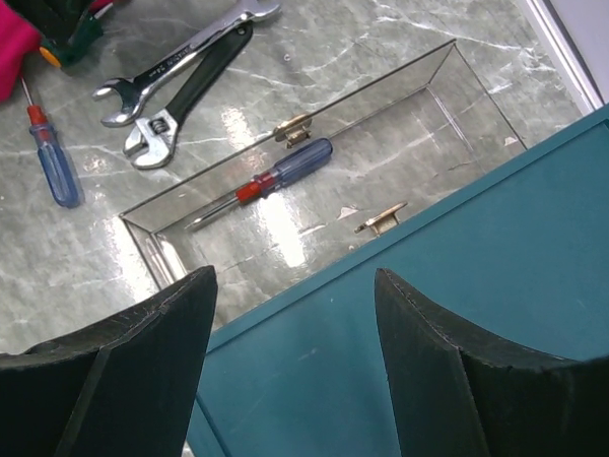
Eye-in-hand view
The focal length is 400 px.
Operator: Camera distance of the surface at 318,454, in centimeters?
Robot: 21 cm
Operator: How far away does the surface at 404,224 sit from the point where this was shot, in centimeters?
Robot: 23 cm
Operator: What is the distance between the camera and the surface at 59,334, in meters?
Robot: 0.36 m
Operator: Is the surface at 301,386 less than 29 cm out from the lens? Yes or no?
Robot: yes
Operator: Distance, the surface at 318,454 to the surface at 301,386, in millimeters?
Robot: 36 mm
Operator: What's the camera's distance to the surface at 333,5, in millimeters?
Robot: 435 mm
